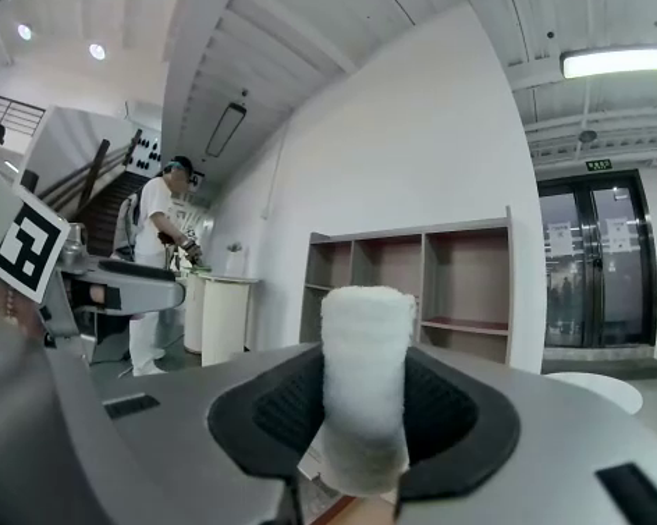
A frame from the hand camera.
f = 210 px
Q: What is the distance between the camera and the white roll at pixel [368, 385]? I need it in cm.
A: 9.4
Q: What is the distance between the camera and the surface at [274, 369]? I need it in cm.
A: 8.3
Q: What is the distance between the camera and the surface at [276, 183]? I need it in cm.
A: 187.3
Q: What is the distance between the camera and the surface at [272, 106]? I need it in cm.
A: 196.7
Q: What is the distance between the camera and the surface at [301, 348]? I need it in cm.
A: 10.6
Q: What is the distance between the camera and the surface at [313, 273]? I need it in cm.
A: 106.7
